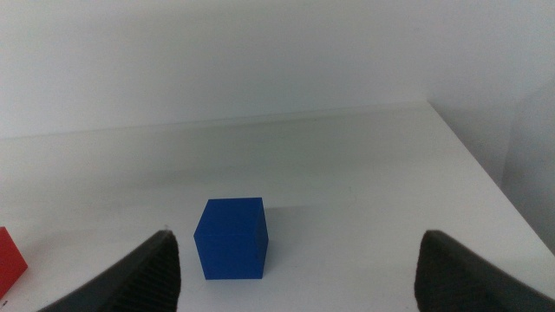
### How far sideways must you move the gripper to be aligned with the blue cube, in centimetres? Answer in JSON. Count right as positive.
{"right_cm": -4.1}

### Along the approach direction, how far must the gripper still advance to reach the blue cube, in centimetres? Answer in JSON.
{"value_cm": 16.6}

